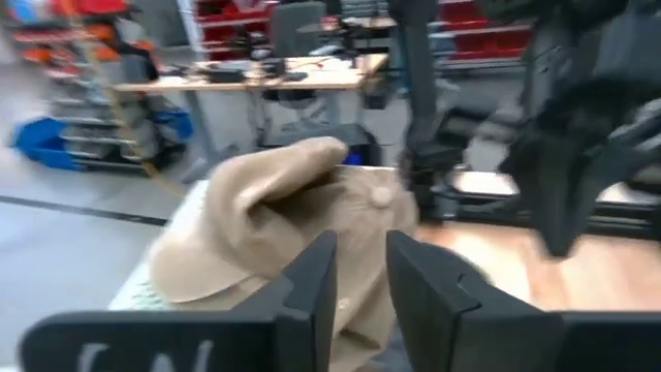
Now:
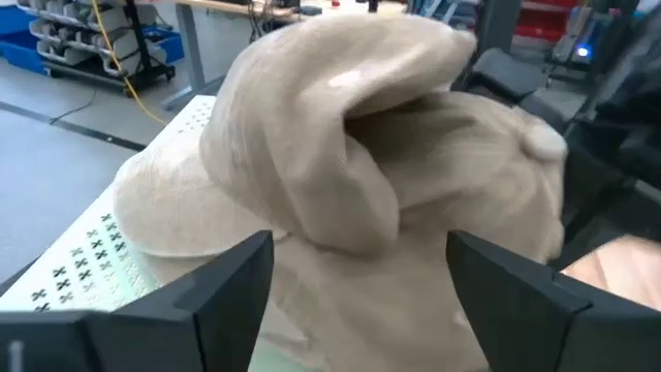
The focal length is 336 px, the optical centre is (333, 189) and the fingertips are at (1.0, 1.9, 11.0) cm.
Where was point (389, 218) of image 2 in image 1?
[291, 255]
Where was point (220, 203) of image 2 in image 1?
[210, 260]
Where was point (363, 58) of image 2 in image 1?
[260, 176]
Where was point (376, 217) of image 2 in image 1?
[281, 256]
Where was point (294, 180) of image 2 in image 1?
[236, 243]
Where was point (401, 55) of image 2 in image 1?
[278, 172]
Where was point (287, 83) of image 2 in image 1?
[224, 195]
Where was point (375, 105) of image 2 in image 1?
[276, 196]
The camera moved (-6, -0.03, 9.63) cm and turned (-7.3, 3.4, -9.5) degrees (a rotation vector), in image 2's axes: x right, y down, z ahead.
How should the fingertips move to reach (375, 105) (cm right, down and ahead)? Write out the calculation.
In image 1: (276, 196)
Lens distortion: small
Corrected for the turn = (276, 196) rotated by (7.3, -3.4, 9.5) degrees = (258, 142)
Shift in x = 258 - 375 = -117 px
Pixels from centre = 258 - 333 = -75 px
Depth = (focal length × move right - pixels from centre × move ahead) / shift = (336 × (-6) - (-75) × 9.63) / (-117) = (-2016 - (-722.25)) / (-117) = -1293.75 / (-117) = 11.1 cm
Right of the camera = (x - centre x) × depth / focal length = (375 - 333) × 11.1 / 336 = 1.4 cm
Down from the camera = (y - centre y) × depth / focal length = (105 - 189) × 11.1 / 336 = -2.8 cm
From the fingertips = (right, down, depth) - fingertips = (1.4, -2.8, 11.1) - (1.0, 1.9, 11.0) = (0.4, -4.7, 0.1) cm
If I closed now, would that point be between the fingertips? no
